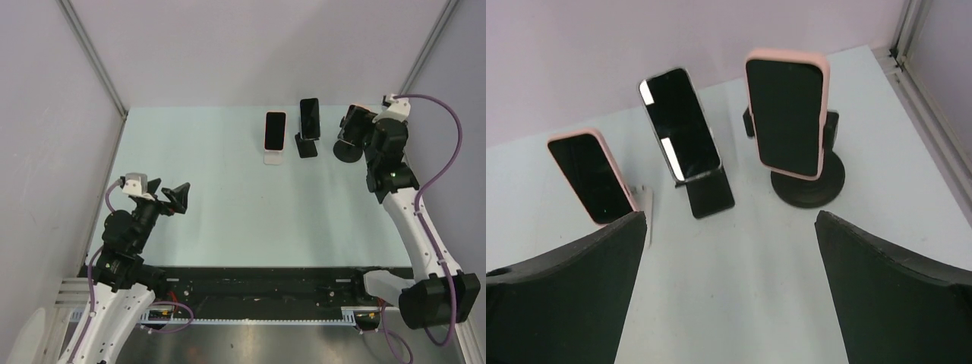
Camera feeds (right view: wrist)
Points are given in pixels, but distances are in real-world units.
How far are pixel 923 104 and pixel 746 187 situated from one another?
0.346 meters

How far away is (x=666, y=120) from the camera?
40.1 cm

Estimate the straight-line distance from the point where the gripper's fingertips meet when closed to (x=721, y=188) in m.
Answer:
0.333

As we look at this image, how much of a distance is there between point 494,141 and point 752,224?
608mm

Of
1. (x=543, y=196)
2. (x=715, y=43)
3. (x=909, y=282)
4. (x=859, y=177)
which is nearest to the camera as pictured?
(x=909, y=282)

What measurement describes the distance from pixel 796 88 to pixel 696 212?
0.913 ft

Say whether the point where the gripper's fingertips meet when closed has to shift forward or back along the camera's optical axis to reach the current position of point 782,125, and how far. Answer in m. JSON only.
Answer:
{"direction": "forward", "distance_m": 0.145}

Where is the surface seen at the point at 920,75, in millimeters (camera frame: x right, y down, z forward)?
(349, -202, 544)

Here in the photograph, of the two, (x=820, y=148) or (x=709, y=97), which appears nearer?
(x=820, y=148)

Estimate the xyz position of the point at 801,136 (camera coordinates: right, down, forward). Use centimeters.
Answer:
(6.8, -4.8, 29.5)

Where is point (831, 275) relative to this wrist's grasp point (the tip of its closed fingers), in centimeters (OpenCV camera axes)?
(4.4, 2.3, -2.1)

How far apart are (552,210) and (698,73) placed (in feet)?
1.226

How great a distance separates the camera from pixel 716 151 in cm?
41.6

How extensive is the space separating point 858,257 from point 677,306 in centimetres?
37.2

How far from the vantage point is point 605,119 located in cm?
62.2

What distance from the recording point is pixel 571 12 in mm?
438

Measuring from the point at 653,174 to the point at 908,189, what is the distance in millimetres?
410

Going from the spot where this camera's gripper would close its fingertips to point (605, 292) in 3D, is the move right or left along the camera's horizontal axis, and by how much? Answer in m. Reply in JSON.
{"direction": "left", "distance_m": 0.044}

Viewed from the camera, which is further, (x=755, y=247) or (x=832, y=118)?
(x=755, y=247)

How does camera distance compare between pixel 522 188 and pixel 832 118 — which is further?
pixel 522 188

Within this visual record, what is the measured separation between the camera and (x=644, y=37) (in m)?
0.491

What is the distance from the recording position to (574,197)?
544 millimetres

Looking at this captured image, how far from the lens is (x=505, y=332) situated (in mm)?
61

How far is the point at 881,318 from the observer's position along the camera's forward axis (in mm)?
85

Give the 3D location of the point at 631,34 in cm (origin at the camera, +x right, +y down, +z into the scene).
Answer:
(-16.6, -24.7, 48.2)

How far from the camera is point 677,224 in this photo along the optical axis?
18.83 inches

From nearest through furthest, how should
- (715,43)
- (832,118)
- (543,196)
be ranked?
1. (832,118)
2. (715,43)
3. (543,196)
